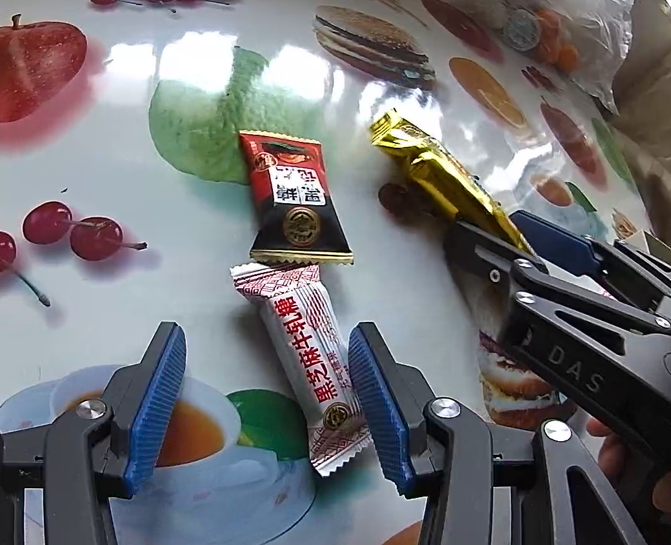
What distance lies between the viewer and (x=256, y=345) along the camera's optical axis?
0.13 m

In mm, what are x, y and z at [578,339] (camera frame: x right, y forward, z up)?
(72, 100, -21)

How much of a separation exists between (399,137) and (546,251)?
0.10m

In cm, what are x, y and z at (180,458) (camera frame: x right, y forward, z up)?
(-4.6, 10.9, -6.0)

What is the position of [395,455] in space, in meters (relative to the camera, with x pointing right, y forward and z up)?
(0.014, 0.078, -0.039)

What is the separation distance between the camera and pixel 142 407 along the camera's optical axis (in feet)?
0.25

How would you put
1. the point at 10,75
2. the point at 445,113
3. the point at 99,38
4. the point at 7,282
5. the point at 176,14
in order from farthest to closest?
the point at 445,113, the point at 176,14, the point at 99,38, the point at 10,75, the point at 7,282

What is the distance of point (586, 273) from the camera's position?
6.79 inches

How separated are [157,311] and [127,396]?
0.05 m

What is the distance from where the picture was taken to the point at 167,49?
6.49 inches

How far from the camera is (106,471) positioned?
6.0 cm

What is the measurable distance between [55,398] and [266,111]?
151 mm

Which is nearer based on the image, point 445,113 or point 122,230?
point 122,230

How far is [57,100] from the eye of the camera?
0.13 m

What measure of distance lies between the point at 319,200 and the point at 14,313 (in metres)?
0.12

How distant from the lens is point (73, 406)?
0.325 feet

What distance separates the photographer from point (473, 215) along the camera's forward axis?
0.17 meters

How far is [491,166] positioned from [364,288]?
13.6cm

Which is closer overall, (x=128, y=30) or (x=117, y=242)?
(x=117, y=242)

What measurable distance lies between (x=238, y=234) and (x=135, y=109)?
0.07m

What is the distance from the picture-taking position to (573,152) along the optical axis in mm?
310

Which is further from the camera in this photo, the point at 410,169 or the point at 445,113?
the point at 445,113

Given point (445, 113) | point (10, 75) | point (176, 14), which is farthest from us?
point (445, 113)
